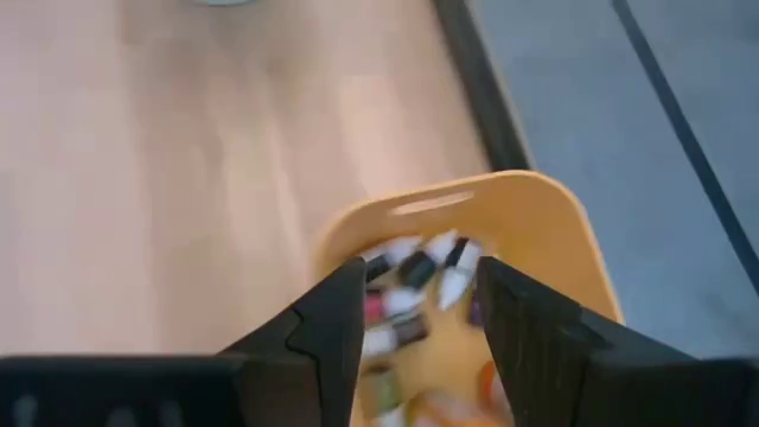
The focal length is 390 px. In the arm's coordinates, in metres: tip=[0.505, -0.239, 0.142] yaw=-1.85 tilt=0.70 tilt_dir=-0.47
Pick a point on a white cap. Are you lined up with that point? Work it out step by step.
White cap: at (439, 248)
Where the gripper would land if it went straight down: (358, 312)
Offset right in the picture: about 0.050 m
Offset up in the picture: about 0.039 m
Picture right, in the arm's axes = (cos(yaw), sin(yaw)) = (cos(-1.85), sin(-1.85)) = (-0.276, -0.961)
Picture up, in the arm's axes = (-sin(yaw), cos(yaw)) = (0.961, -0.276)
Move = offset right * picture right + offset up * picture up = 0.050 * (-0.276, -0.961) + 0.039 * (0.961, -0.276) = (0.024, -0.059) m
Target = tip + move = (0.505, -0.239) + (0.024, -0.059) = (0.529, -0.298) m
Length of the move = sqrt(0.024^2 + (-0.059)^2) = 0.064 m
Lined up (within 0.02 m)? 0.064 >= 0.02, so no
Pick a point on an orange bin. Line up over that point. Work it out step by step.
Orange bin: at (510, 208)
Where the gripper would land if it went straight down: (358, 312)
Offset right in the picture: about 0.087 m
Offset up in the picture: about 0.059 m
Picture right, in the arm's axes = (cos(yaw), sin(yaw)) = (cos(-1.85), sin(-1.85)) = (-0.276, -0.961)
Picture up, in the arm's axes = (-sin(yaw), cos(yaw)) = (0.961, -0.276)
Move = offset right * picture right + offset up * picture up = 0.087 * (-0.276, -0.961) + 0.059 * (0.961, -0.276) = (0.033, -0.100) m
Target = tip + move = (0.505, -0.239) + (0.033, -0.100) = (0.538, -0.339) m
Length of the move = sqrt(0.033^2 + (-0.100)^2) = 0.105 m
Lined up before the move (within 0.02 m)? 0.105 >= 0.02, so no
